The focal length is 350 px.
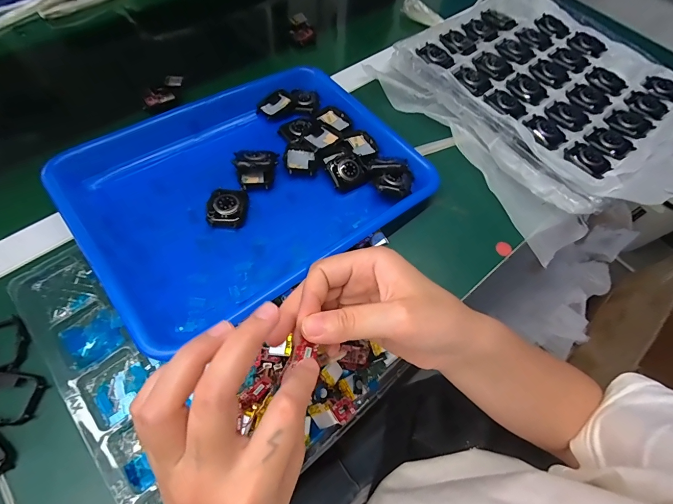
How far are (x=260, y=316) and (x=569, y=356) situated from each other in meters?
0.77

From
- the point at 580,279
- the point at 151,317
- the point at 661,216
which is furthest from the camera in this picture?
the point at 661,216

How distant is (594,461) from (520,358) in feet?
0.33

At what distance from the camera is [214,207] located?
32.9cm

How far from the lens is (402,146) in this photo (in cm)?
39.3

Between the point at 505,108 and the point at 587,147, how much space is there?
9.6cm

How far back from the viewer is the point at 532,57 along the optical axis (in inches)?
17.11

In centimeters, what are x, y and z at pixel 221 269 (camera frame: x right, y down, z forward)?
(-10.3, 1.5, 31.0)

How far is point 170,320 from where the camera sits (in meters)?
0.27

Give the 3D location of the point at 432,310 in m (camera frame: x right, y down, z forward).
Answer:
(0.055, 0.034, 0.199)

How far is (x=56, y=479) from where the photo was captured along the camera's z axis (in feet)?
0.83

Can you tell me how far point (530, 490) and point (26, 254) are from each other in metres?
0.48

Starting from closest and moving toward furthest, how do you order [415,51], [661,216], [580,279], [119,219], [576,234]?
1. [119,219]
2. [576,234]
3. [415,51]
4. [580,279]
5. [661,216]

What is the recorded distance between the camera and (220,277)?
30.5cm

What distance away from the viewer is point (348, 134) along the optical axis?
0.42m

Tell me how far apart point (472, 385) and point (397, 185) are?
0.20 m

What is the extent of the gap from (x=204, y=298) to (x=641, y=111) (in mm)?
514

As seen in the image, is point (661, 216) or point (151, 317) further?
point (661, 216)

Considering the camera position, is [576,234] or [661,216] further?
[661,216]

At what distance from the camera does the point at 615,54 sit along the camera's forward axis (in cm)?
43.4

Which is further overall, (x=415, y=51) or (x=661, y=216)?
(x=661, y=216)

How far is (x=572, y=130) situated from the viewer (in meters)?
0.39

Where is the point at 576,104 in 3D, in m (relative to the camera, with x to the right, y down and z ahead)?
(0.278, -0.171, 0.401)
